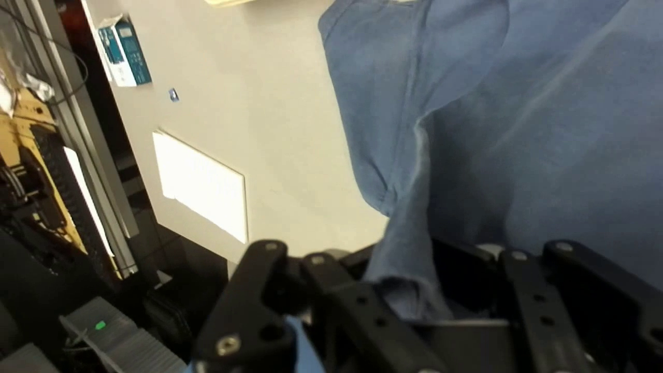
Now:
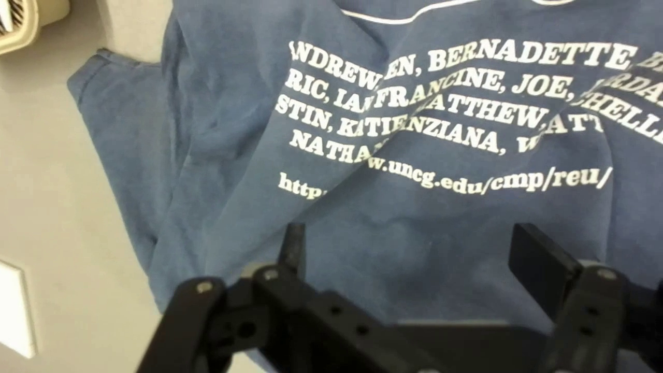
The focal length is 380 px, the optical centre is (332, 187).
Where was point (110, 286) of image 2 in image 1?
[318, 197]
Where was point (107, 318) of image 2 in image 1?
[310, 223]
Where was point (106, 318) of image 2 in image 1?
[310, 222]
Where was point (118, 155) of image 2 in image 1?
[353, 87]
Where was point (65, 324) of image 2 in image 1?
[272, 222]
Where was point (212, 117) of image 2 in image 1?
[457, 56]
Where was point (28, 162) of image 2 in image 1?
[262, 88]
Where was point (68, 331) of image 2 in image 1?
[274, 228]
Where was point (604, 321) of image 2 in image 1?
on the gripper
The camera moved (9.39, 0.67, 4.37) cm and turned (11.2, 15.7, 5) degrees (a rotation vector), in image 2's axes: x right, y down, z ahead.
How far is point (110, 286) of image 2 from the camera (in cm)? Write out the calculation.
In image 1: (318, 197)
Lens distortion: small
Without the rotation = (318, 197) rotated by (-11.2, -15.7, -5) degrees = (212, 282)
Disparity in x = 212 − 110 = 102 px
Pixels from centre = 212 − 332 = -120 px
Depth = (focal length × move right − pixels from centre × move ahead) ÷ disparity = (380 × 9.39 − (-120) × 4.37) ÷ 102 = (3568.2 − (-524.4)) ÷ 102 = 4092.6 ÷ 102 = 40.1 cm
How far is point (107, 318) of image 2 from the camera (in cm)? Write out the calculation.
In image 1: (310, 223)
Lens distortion: small
Without the rotation = (310, 223) rotated by (-11.2, -15.7, -5) degrees = (205, 312)
Disparity in x = 205 − 107 = 98 px
Pixels from centre = 205 − 332 = -127 px
Depth = (focal length × move right − pixels from centre × move ahead) ÷ disparity = (380 × 9.39 − (-127) × 4.37) ÷ 98 = (3568.2 − (-554.99)) ÷ 98 = 4123.19 ÷ 98 = 42.1 cm
